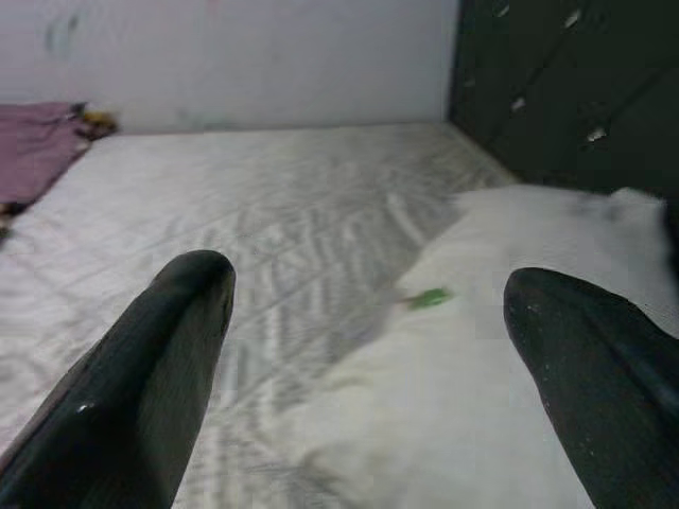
> Is pixel (x=274, y=291) less than 2000 mm away from where the picture was taken? Yes or no?
Yes.
> Would you say pixel (x=89, y=189) is behind pixel (x=542, y=249), depth-wise, from the camera's view? Yes or no?
Yes.
> Could you check if pixel (x=84, y=156) is closer to the camera than 500 mm? Yes or no?
No.
> Depth to pixel (x=587, y=308), please.
75 mm.
> Along the viewing direction, how far away is pixel (x=498, y=183)?
1004 mm.
> i need the depth for pixel (x=450, y=320)
398 mm.
> In three-dimensional space, how far apart are pixel (x=450, y=320) and pixel (x=542, y=249)?
146 mm.
> Please compute the straight-line distance between pixel (x=84, y=156) and pixel (x=498, y=183).
1056 mm.
